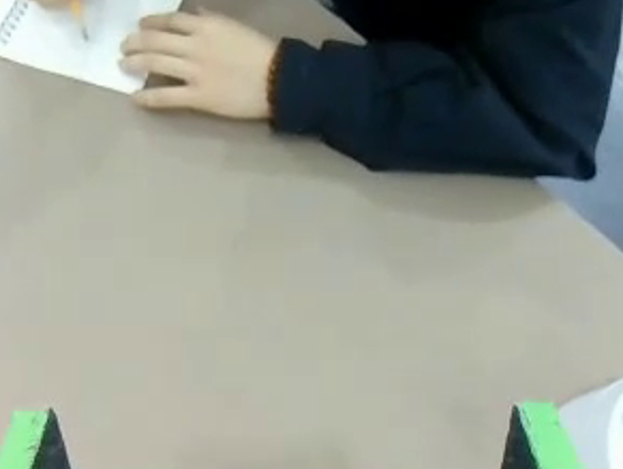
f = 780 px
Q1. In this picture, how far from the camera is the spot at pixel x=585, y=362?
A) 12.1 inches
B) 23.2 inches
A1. B) 23.2 inches

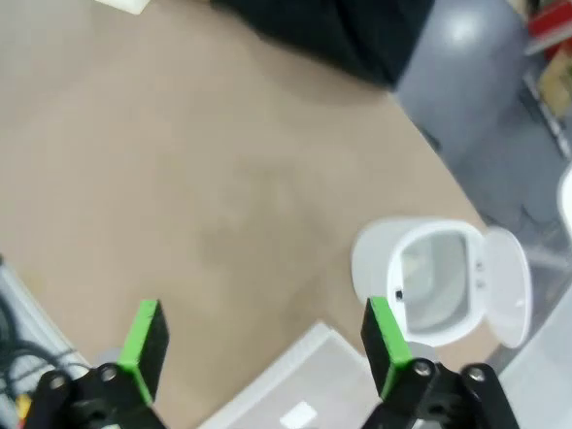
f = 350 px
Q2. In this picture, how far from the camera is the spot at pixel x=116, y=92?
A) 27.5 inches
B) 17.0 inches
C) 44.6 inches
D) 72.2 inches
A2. B) 17.0 inches

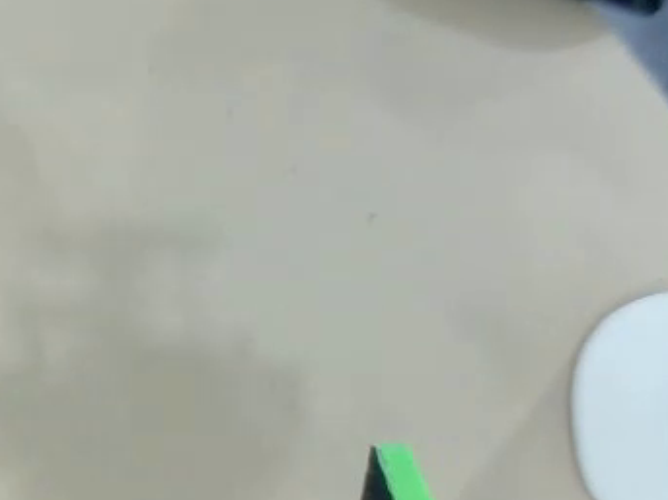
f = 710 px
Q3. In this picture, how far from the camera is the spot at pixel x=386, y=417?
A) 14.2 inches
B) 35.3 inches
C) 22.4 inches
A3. A) 14.2 inches

